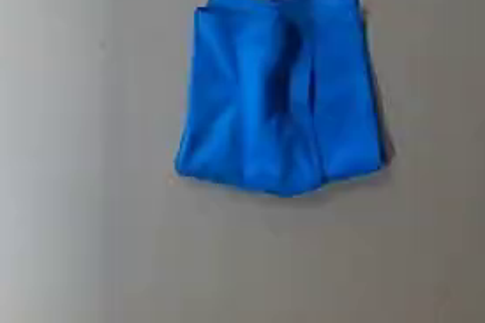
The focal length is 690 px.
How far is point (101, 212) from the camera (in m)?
0.57
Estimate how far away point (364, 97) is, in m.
0.54
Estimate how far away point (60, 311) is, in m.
0.59
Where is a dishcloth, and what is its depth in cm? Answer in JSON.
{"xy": [281, 92], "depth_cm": 52.9}
